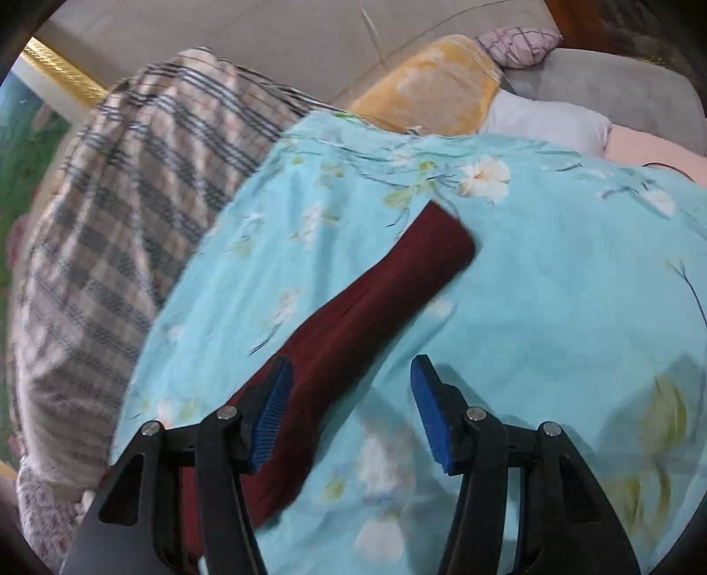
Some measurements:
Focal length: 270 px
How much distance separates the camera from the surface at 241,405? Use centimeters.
Approximately 8.2 centimeters.
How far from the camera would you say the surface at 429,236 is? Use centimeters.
Approximately 14.9 centimeters.
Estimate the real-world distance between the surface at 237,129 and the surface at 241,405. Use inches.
Approximately 17.6 inches.
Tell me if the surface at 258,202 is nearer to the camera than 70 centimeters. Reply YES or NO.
YES.
